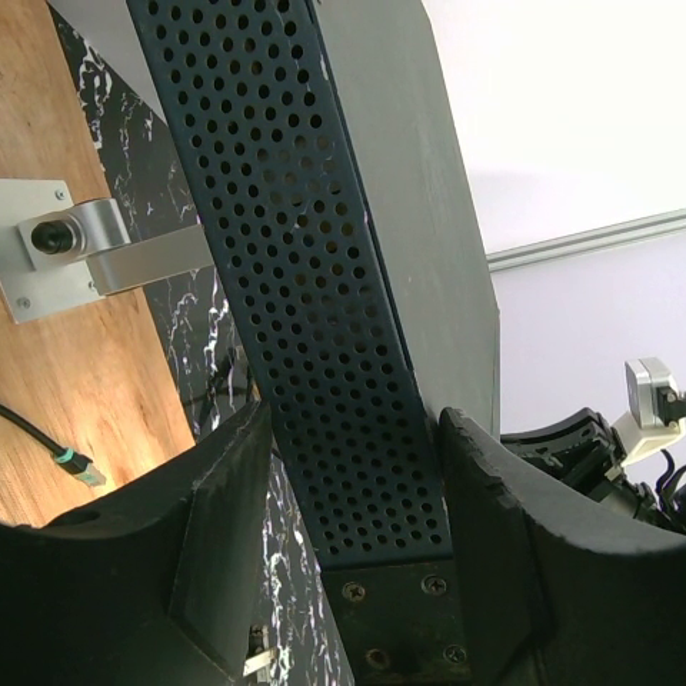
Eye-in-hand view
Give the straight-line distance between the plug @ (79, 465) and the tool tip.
328 mm
